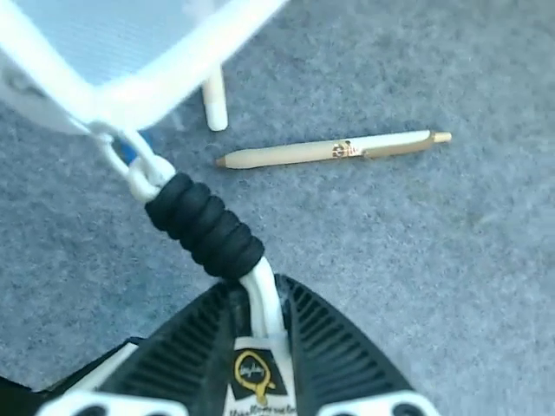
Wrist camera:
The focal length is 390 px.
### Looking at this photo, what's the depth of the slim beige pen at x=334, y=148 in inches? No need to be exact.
9 inches

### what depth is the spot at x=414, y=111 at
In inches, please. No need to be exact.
10 inches

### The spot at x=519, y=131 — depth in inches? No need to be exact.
10 inches

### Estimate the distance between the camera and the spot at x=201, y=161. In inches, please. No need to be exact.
9 inches

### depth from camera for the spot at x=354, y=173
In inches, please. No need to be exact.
10 inches

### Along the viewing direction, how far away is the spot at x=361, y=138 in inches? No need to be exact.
9 inches

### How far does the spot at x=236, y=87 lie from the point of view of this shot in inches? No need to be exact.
9 inches

